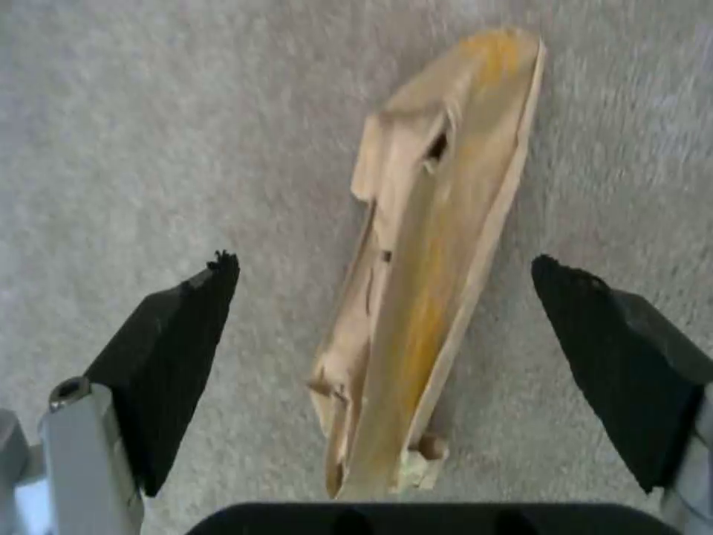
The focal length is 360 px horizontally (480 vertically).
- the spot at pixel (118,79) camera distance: 26.1 centimeters
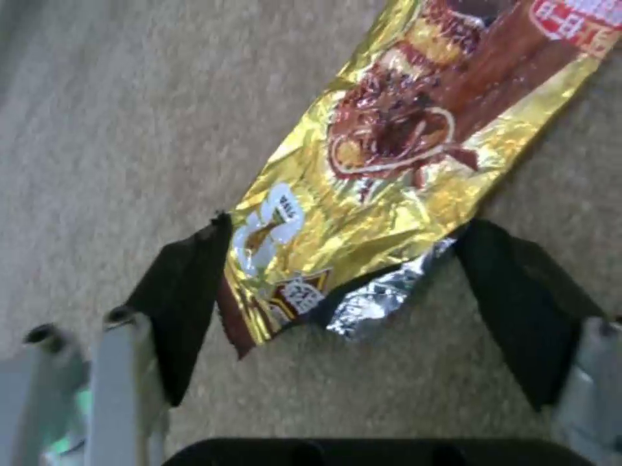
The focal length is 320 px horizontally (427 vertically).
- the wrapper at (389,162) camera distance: 12.5 centimeters
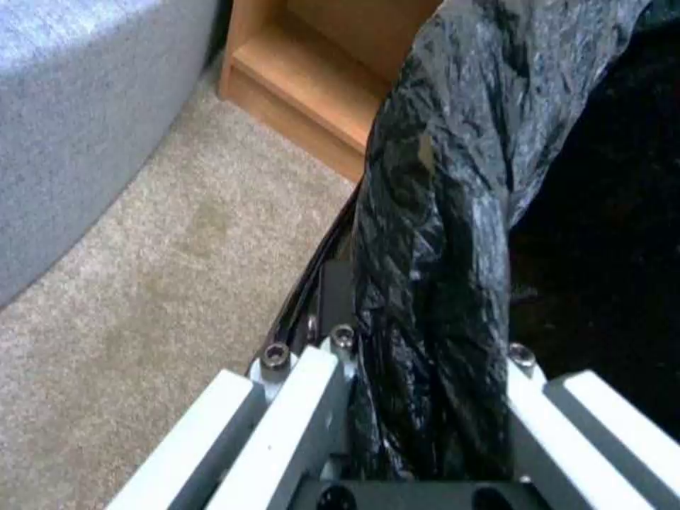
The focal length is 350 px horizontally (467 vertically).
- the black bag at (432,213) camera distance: 8.5 centimeters
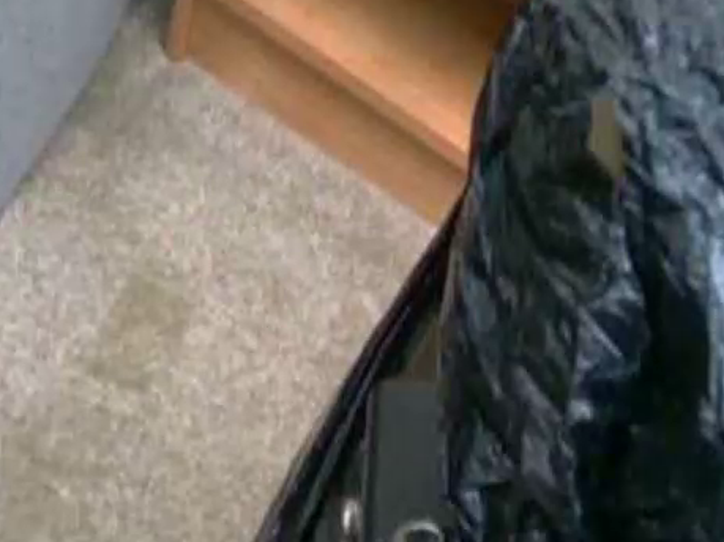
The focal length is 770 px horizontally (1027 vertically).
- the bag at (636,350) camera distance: 8.4 centimeters
